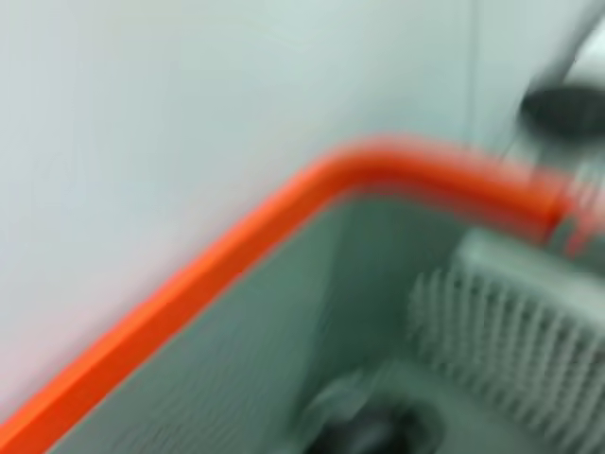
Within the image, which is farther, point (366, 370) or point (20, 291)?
point (366, 370)

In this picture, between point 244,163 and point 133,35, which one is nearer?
point 133,35

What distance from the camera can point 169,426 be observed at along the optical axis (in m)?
0.308

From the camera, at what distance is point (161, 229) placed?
0.888ft

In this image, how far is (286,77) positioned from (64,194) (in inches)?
5.00

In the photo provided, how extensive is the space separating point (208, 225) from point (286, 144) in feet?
0.209

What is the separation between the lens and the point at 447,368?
384mm

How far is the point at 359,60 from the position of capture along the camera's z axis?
13.22 inches

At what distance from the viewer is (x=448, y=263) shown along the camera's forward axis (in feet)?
1.050

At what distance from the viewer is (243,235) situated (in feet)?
0.948

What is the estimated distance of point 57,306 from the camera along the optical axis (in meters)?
0.246

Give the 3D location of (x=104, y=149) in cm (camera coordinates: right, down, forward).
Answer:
(-7.6, -3.2, 23.0)

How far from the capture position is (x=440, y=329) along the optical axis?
0.361 metres

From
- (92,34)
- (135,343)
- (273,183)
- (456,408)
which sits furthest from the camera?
(456,408)

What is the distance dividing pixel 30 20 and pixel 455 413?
333mm

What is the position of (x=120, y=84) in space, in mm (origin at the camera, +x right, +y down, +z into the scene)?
(-68, -56, 223)

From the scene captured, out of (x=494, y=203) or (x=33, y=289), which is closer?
(x=33, y=289)

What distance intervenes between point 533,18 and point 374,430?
370 millimetres

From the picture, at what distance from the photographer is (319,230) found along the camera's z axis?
322 mm

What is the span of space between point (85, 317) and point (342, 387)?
7.90 inches

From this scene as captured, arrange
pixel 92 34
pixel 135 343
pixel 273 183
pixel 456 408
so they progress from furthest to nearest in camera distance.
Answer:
pixel 456 408 > pixel 273 183 > pixel 135 343 > pixel 92 34

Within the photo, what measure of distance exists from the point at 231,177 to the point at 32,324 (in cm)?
11.3

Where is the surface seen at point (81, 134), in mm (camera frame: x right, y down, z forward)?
(-81, -36, 220)
